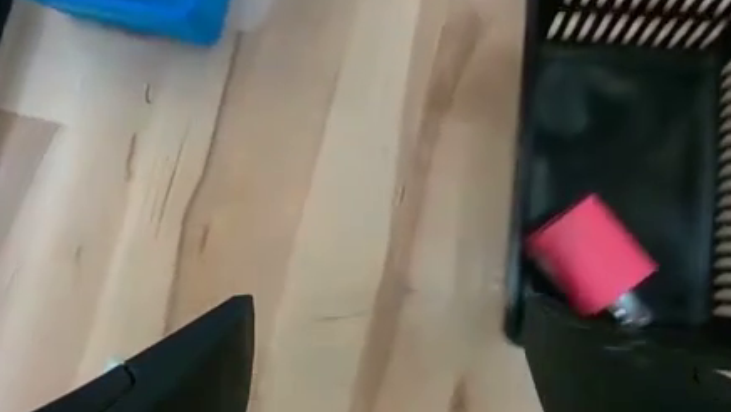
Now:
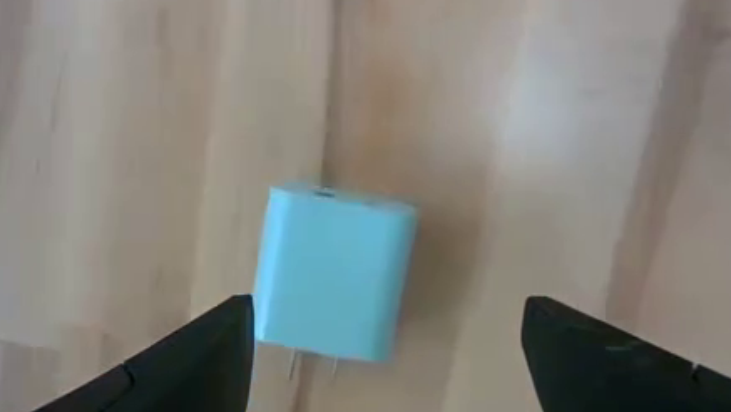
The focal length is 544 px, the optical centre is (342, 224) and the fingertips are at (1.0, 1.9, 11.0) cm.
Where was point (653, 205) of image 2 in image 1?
[368, 400]
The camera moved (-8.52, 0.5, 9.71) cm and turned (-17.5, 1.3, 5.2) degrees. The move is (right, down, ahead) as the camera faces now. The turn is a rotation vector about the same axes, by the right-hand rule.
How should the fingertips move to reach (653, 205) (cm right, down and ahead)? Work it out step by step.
Same point in image 1: (368, 400)
Lens distortion: small
With the camera's turn undone = (368, 400) rotated by (17.5, -1.3, -5.2) degrees = (362, 226)
Disparity in x = 362 - 653 = -291 px
Pixels from centre = 362 - 342 = 20 px
Depth = (focal length · move right - pixels from centre · move ahead) / disparity = (544 · (-8.52) - 20 · 9.71) / (-291) = (-4634.88 - 194.2) / (-291) = -4829.08 / (-291) = 16.6 cm
Right of the camera = (x - centre x) · depth / focal length = (653 - 342) · 16.6 / 544 = 9.5 cm
Down from the camera = (y - centre y) · depth / focal length = (205 - 224) · 16.6 / 544 = -0.6 cm
Offset = (right, down, depth) - fingertips = (9.5, -0.6, 16.6) - (1.0, 1.9, 11.0) = (8.5, -2.5, 5.6) cm
Between the fingers? no
